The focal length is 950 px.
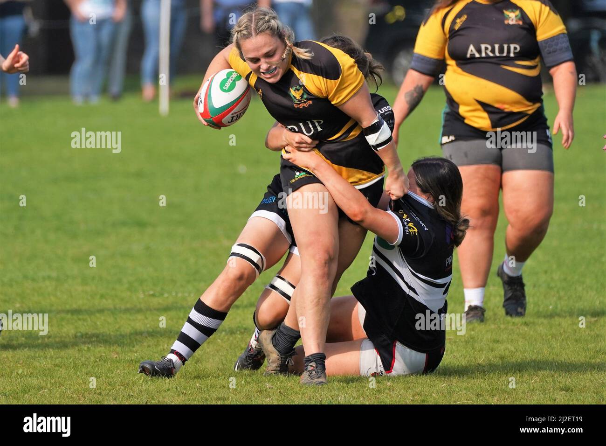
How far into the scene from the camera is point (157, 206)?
1189cm

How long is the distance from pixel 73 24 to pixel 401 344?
49.1ft

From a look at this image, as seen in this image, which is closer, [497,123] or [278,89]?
[278,89]

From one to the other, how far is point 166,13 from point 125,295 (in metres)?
11.0

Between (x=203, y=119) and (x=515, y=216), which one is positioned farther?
(x=515, y=216)

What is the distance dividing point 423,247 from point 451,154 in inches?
79.5

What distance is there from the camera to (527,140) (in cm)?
681

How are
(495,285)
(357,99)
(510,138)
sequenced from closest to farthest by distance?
(357,99), (510,138), (495,285)

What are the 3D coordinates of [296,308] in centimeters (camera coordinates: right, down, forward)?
(-4, 47, 519)

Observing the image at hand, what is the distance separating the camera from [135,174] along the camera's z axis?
1370cm

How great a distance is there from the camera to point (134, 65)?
25.6m

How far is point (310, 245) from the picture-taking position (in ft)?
16.6

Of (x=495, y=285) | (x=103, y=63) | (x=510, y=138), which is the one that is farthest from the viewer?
(x=103, y=63)

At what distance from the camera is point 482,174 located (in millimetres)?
6867

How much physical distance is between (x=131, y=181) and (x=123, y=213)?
184 cm

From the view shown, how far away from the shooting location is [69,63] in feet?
81.1

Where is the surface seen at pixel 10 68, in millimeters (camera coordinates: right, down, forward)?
(-1872, -986, 6098)

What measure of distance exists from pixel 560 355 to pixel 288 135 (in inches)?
88.8

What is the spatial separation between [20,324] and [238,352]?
1706 mm

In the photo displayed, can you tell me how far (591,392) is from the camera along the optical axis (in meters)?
5.10

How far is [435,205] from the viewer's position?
5.29 meters

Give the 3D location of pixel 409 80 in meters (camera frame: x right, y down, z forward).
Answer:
(0.79, -1.06, 7.08)
